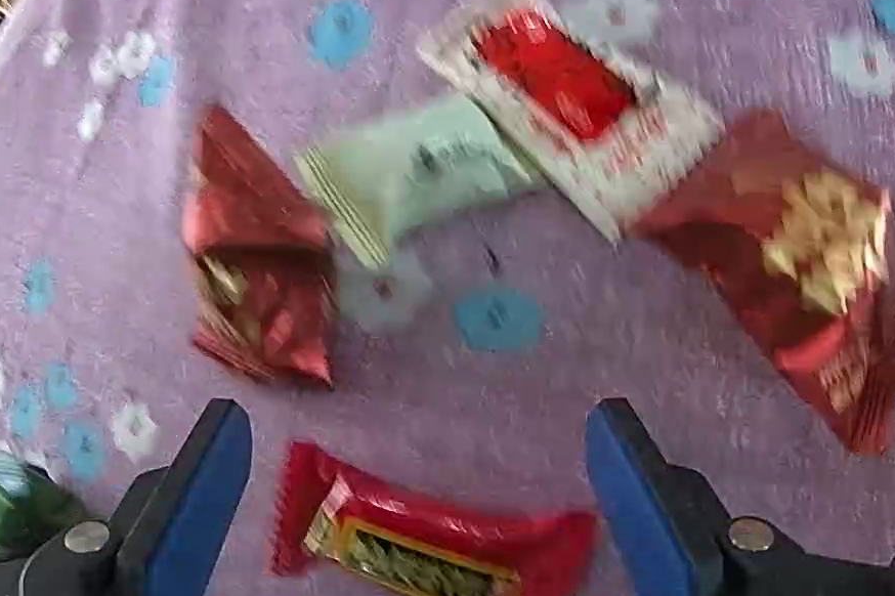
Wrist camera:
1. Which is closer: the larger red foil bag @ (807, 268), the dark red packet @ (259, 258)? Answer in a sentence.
The larger red foil bag is closest.
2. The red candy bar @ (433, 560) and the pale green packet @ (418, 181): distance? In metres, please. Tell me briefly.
Around 0.081 m.
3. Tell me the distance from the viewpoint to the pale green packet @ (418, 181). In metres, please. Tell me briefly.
0.140 m.
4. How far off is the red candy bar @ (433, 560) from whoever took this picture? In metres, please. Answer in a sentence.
That's 0.115 m.
